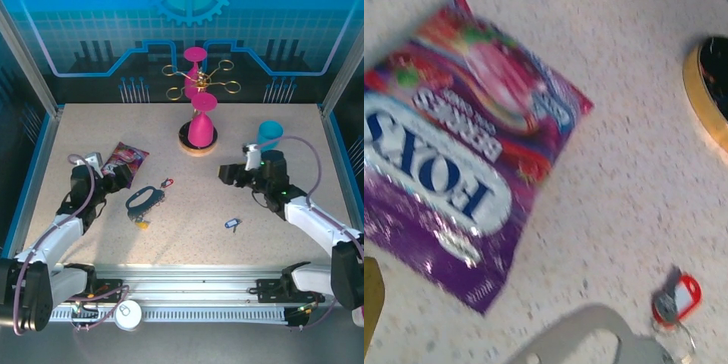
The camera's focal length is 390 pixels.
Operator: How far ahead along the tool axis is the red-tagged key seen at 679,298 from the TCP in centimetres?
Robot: 12.3
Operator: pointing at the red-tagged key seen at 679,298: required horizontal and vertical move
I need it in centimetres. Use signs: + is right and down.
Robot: +8.0, +14.8
